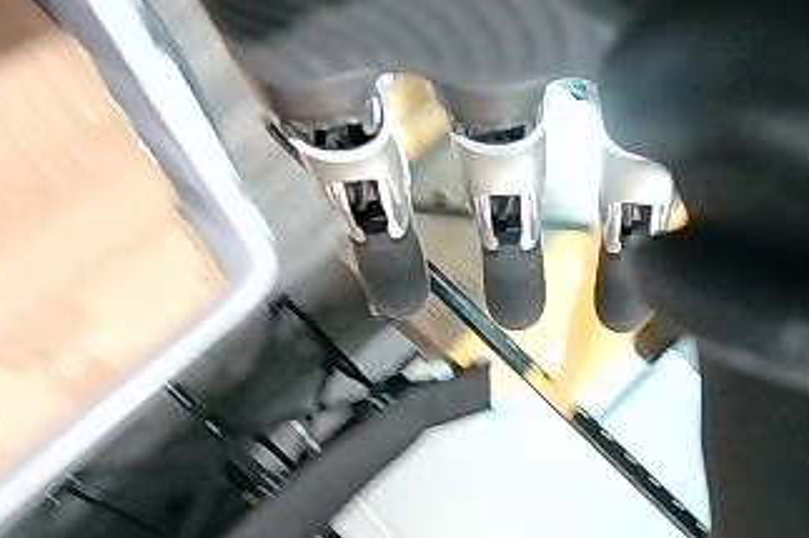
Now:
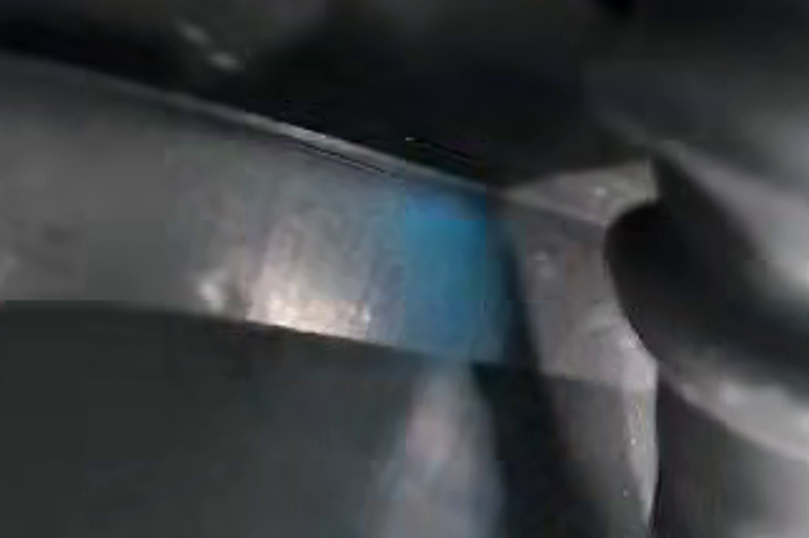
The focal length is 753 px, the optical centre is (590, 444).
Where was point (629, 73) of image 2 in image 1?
on the gripper
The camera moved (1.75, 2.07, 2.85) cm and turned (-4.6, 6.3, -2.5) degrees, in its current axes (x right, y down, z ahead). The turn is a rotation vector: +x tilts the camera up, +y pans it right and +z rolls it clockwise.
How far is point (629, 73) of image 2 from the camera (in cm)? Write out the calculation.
Match in image 1: it moves with the camera, so can't triangulate
Estimated depth ≈ 6.1 cm
